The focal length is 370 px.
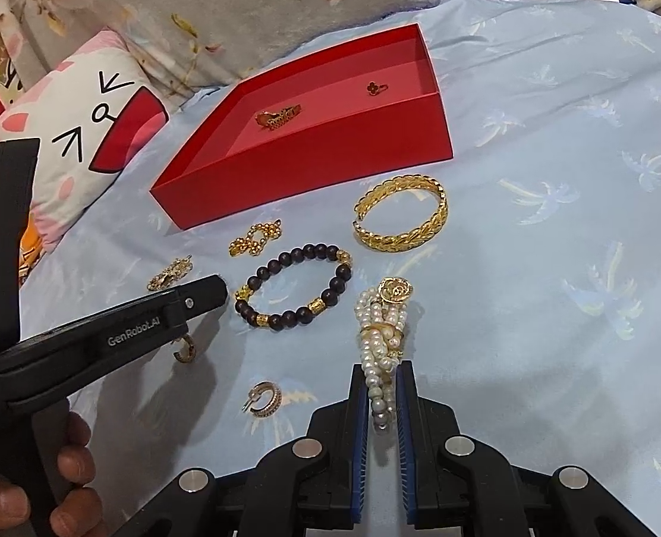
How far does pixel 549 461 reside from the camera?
0.10 meters

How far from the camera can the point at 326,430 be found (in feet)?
0.28

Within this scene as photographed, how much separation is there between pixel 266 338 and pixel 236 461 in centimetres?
6.7

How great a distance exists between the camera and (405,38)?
14.54 inches

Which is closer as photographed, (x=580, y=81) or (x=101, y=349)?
(x=101, y=349)

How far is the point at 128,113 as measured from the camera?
0.57 metres

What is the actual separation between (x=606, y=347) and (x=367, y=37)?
40.9 centimetres

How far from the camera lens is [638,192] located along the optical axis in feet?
0.50

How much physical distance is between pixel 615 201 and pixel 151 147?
66.3cm

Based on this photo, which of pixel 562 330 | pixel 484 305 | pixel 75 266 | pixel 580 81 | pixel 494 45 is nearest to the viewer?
pixel 562 330

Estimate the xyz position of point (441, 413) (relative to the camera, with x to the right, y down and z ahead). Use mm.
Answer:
(27, 36, 83)

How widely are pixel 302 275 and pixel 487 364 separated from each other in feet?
0.38

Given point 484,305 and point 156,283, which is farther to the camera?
point 156,283

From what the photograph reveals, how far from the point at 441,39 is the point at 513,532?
49.6 centimetres

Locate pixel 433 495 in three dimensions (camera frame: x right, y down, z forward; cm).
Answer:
(1.8, 4.4, 5.9)

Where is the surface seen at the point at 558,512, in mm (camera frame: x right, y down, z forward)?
(41, 46, 47)

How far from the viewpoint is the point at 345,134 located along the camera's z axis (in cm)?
23.2

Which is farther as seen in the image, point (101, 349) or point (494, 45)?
point (494, 45)

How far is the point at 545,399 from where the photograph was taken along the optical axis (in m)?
0.11

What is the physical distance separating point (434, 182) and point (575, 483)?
7.34 inches

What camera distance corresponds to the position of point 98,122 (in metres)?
0.54

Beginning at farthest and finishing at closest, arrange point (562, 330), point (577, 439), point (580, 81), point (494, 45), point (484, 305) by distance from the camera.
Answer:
point (494, 45) → point (580, 81) → point (484, 305) → point (562, 330) → point (577, 439)

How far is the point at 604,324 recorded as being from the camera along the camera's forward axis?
4.69 inches
